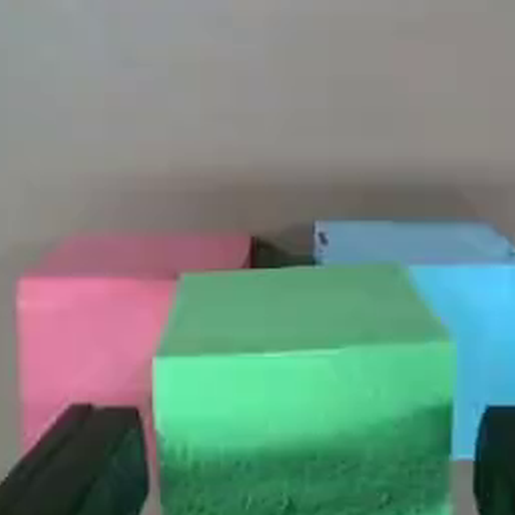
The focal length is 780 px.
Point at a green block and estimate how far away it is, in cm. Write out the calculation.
Pixel: (305, 381)
Edge pixels: (159, 442), (449, 442)
Apparent size = 449 - 159 = 290 px
True size ~ 5.8 cm
Depth = focal length * true size / apparent size = 780 * 5.8 / 290 = 15.6 cm
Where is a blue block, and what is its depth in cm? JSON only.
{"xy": [473, 277], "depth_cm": 22.0}
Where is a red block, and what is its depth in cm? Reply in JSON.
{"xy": [95, 303], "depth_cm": 20.9}
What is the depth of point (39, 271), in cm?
21.3
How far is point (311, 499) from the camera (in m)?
0.155
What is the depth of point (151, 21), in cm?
25.4
